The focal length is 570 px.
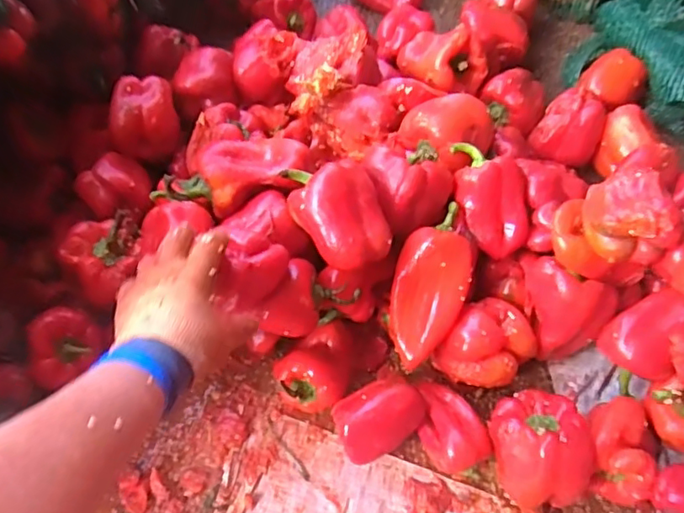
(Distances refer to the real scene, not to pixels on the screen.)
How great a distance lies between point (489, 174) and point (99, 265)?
45.1 cm

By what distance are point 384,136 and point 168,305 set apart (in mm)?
389

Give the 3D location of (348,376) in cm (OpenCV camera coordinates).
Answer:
(0.8, 14.3, 68.0)

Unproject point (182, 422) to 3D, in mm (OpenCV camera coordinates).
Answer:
(-188, 195, 660)

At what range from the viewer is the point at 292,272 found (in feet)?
1.977

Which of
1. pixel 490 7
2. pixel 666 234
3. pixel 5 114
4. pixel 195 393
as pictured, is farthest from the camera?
pixel 490 7

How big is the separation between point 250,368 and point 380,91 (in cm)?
38.7

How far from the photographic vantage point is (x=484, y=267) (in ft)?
2.253

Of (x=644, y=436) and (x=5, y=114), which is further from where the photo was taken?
(x=5, y=114)

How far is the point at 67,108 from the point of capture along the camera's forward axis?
85.2cm

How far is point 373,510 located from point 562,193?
414 millimetres

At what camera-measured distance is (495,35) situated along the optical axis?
34.27 inches

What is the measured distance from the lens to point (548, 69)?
3.194 ft

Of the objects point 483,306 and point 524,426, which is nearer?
point 524,426

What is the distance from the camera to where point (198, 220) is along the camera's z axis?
2.031 ft

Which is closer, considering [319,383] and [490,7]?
[319,383]

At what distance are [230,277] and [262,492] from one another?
26.4 centimetres

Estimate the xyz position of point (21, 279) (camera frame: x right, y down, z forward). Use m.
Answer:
(-0.423, 0.031, 0.737)

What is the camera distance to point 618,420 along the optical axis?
1.984 ft

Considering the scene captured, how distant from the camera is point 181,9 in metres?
0.987

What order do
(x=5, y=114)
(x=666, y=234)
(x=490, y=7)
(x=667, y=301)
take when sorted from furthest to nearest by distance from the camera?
(x=490, y=7) > (x=5, y=114) > (x=667, y=301) > (x=666, y=234)

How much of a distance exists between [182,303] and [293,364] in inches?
9.45

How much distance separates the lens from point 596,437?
0.598 m
